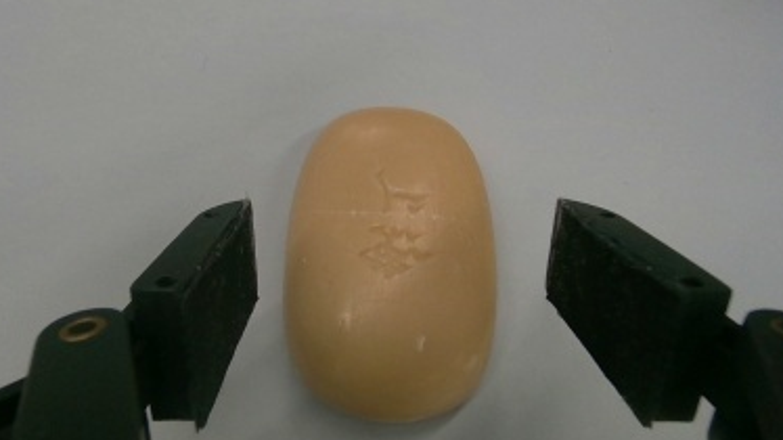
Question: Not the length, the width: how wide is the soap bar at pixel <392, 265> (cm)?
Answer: 5.4 centimeters

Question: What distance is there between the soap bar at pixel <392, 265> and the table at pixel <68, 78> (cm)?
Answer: 14.7 centimeters

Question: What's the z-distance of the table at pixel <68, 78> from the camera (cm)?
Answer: 17.2 centimeters

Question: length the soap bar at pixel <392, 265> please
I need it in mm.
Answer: 88 millimeters

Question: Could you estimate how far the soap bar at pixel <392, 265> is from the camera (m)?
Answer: 0.112 meters

